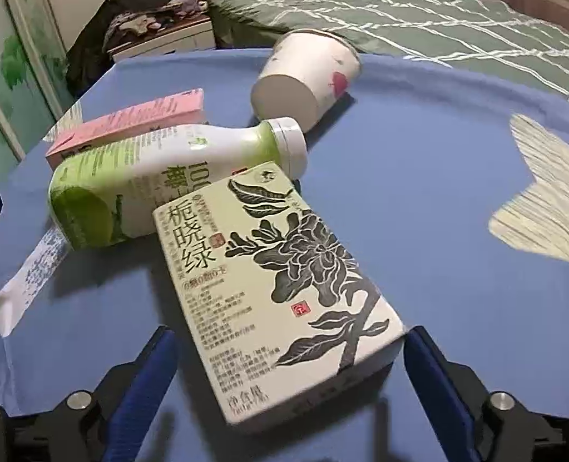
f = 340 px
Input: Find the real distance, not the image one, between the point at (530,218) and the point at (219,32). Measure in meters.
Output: 1.973 metres.
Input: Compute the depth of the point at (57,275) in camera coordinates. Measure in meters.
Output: 0.191 metres.
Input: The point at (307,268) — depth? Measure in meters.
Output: 0.132 metres.
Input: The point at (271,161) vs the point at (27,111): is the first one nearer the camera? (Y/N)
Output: Y.
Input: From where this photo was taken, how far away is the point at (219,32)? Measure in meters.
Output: 1.704 metres.
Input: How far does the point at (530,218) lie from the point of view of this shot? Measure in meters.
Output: 0.179 metres.
